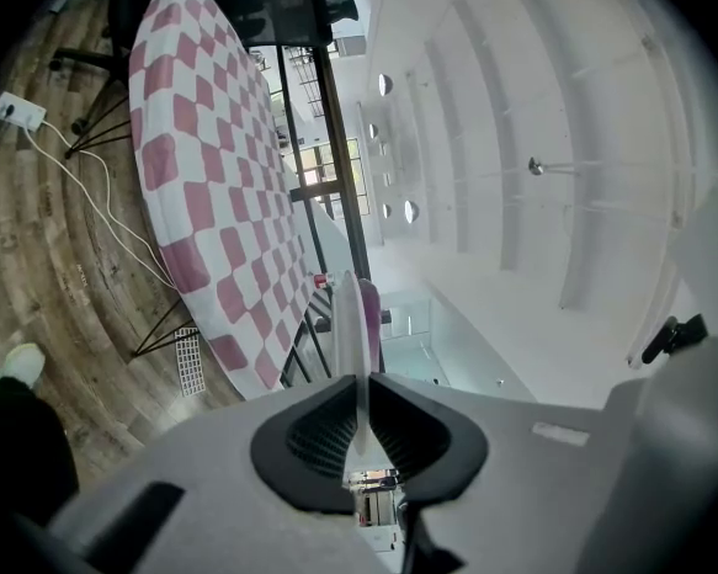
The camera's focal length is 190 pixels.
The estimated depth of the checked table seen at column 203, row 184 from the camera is 10.6 inches.
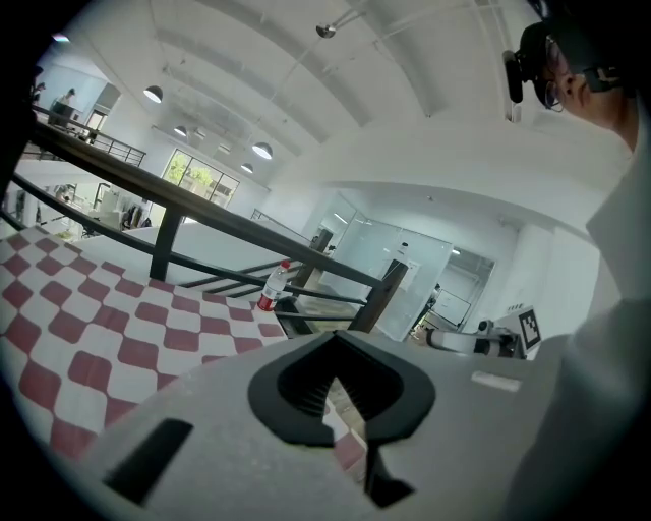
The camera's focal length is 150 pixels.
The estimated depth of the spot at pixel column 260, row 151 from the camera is 128.5 inches.
